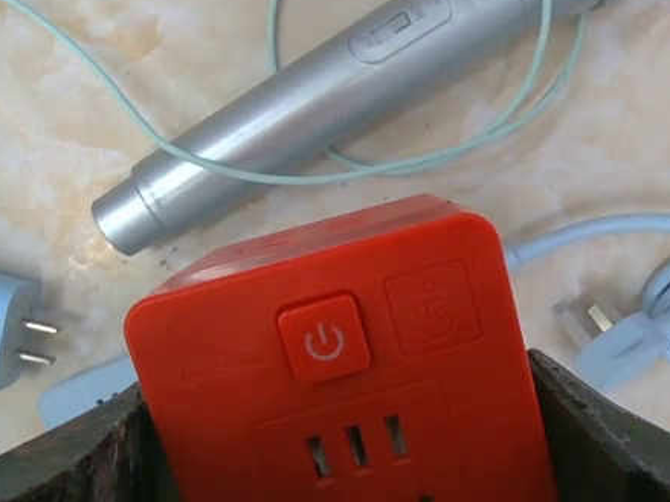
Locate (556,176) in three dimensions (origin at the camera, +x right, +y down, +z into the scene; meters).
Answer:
(0.093, -0.031, 0.271)

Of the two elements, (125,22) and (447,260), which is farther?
(125,22)

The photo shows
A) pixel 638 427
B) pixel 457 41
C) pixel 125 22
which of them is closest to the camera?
pixel 638 427

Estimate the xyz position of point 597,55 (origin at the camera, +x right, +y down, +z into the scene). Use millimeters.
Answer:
(109, -81, 267)

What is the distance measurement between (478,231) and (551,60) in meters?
0.198

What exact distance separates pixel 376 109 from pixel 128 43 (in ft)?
0.338

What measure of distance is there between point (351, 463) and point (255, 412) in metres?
0.016

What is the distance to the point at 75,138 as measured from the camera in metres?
0.272

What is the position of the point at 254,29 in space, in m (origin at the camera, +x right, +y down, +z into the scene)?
(-0.031, -0.087, 0.268)

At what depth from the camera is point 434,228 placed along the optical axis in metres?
0.097

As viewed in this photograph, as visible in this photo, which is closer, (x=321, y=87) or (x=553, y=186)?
(x=321, y=87)

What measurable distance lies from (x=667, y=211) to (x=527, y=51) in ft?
0.297

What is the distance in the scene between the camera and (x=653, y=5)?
26.5 centimetres

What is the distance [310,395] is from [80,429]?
0.035 metres

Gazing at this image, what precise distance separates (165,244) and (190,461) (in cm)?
18.4

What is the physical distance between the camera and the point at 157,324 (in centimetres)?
9.8

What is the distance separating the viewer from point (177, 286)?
0.103 m

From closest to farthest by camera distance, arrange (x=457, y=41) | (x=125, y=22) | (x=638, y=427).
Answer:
(x=638, y=427) → (x=457, y=41) → (x=125, y=22)

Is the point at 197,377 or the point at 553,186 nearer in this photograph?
the point at 197,377

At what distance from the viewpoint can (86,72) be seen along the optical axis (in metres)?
0.270

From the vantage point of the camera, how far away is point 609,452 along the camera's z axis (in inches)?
3.47

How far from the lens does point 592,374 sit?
0.246 metres

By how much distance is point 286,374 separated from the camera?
9.8 centimetres
